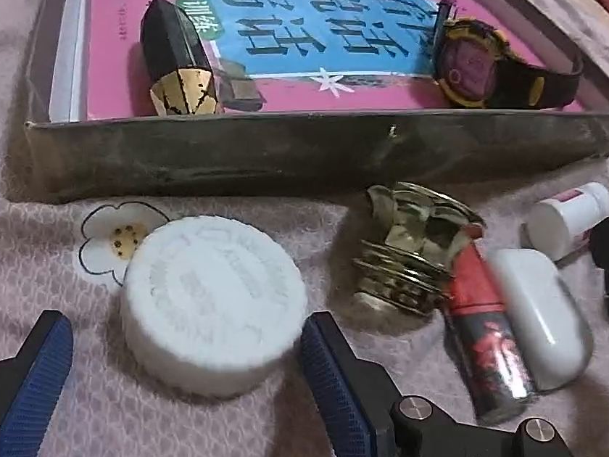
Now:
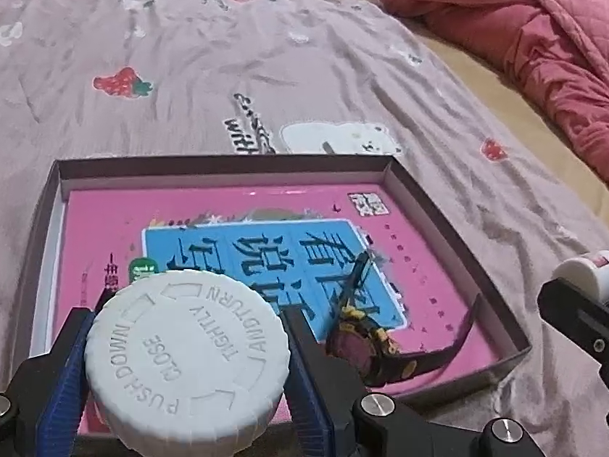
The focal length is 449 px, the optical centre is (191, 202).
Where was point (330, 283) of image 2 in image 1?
[413, 30]
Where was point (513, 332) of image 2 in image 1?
out of view
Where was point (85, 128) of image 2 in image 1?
out of view
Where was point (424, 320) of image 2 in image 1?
hidden
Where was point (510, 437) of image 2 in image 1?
on the gripper
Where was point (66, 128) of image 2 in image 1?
out of view
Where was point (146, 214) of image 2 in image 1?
out of view
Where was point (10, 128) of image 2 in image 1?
out of view
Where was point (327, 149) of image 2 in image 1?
out of view
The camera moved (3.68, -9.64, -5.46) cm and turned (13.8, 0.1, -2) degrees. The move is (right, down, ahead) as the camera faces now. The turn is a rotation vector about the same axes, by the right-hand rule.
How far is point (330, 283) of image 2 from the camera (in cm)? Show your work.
Same point in image 1: (413, 30)
Lens distortion: too large to triangulate
Estimated depth ≈ 29.9 cm
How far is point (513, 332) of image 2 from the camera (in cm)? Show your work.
Same point in image 1: out of view, so can't triangulate
Estimated depth ≈ 23.2 cm
